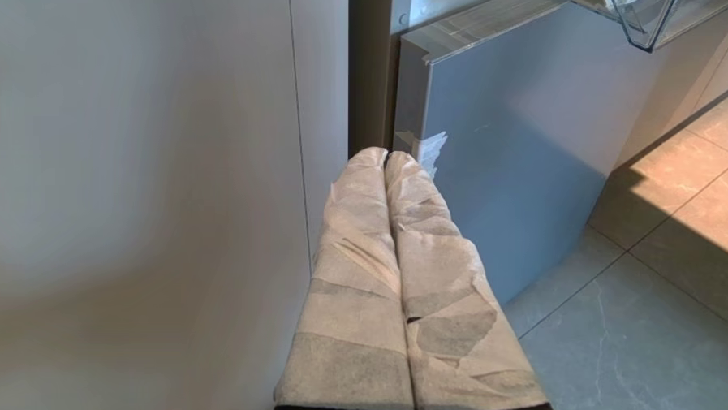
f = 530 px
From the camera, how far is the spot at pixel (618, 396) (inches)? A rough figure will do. 44 inches.
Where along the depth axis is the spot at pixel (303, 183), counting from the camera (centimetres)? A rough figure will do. 64 centimetres.
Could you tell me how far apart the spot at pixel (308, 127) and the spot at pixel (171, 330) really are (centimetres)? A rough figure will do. 30 centimetres.
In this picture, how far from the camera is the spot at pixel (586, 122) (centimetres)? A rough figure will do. 87 centimetres.
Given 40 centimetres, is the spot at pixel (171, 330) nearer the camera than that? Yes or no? No.
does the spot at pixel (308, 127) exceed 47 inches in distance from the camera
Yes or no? No.
